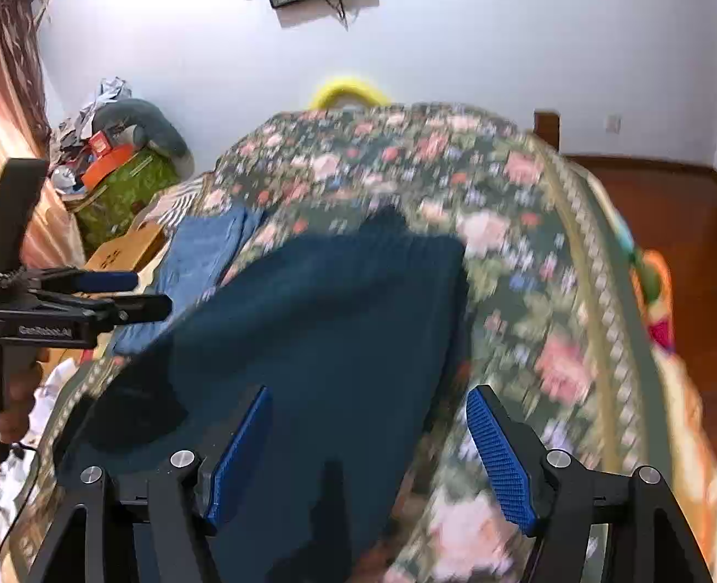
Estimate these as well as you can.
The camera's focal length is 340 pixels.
### what is distance between point (x=638, y=379) and the floral bedspread @ (x=554, y=284)
Give it in cm.
12.0 cm

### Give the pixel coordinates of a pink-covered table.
not visible

### What is the distance between the camera and point (x=154, y=57) in cm?
112.7 cm

